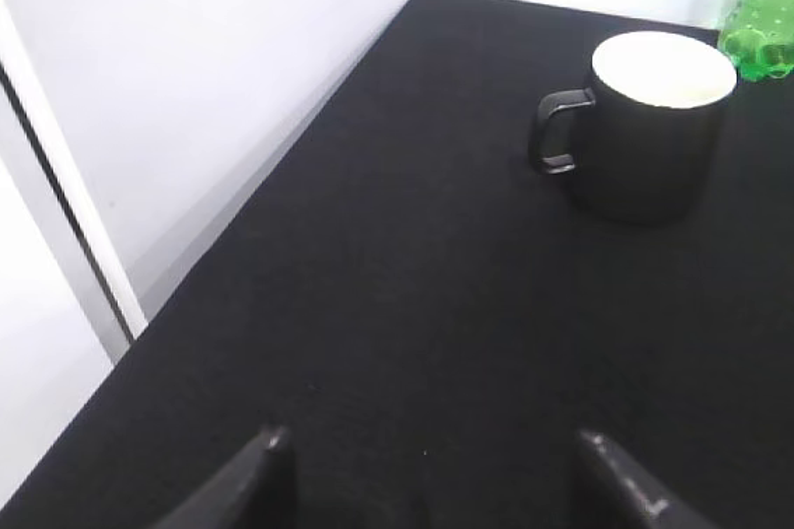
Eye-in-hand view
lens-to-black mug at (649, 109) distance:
0.376 m
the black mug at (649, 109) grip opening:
0.100 m
